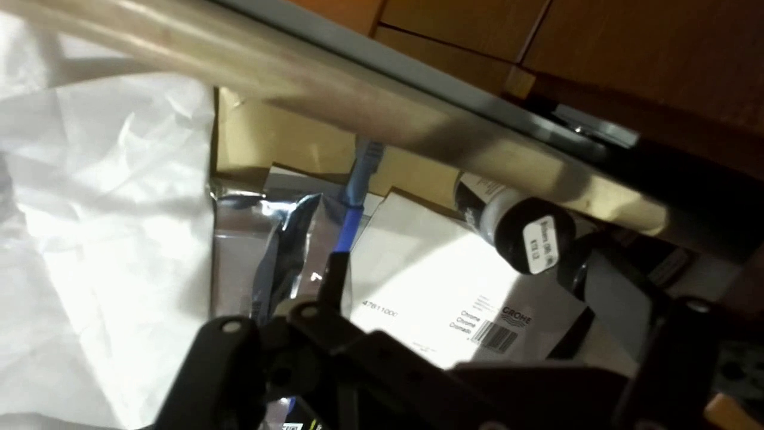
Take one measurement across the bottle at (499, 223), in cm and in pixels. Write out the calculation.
Real span ≈ 5.1 cm
Edges: (457, 208), (566, 249)
Apparent span = √((566 − 457)² + (249 − 208)²) = 116 px
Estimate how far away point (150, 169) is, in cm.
13.4
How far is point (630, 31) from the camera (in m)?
0.156
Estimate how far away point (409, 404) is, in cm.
7.7
